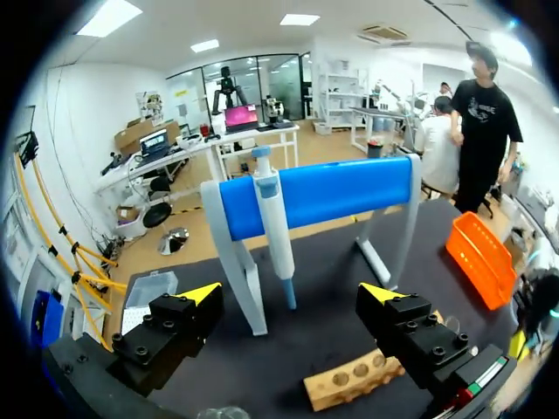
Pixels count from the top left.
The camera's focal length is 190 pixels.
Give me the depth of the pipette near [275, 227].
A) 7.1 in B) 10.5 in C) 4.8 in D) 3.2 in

A)

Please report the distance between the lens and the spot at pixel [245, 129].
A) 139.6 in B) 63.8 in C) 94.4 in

B)

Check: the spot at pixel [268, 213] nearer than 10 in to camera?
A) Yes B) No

A)

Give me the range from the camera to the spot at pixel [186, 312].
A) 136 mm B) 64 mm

B)

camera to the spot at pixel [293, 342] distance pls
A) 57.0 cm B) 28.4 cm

B)

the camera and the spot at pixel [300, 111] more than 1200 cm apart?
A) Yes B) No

B)

